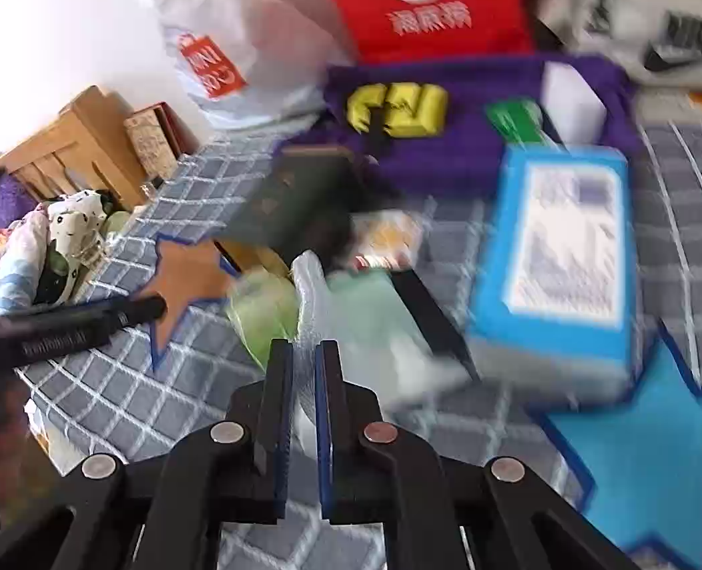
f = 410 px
[INFO] the point at (139,233) observed depth: 49.3 cm
[INFO] which farther the point at (596,157) vs the point at (493,349): the point at (596,157)
[INFO] farther item, the point at (247,112) vs the point at (174,428): the point at (247,112)
[INFO] viewer distance to the point at (212,212): 46.7 cm
[INFO] the point at (285,94) camera depth: 49.9 cm
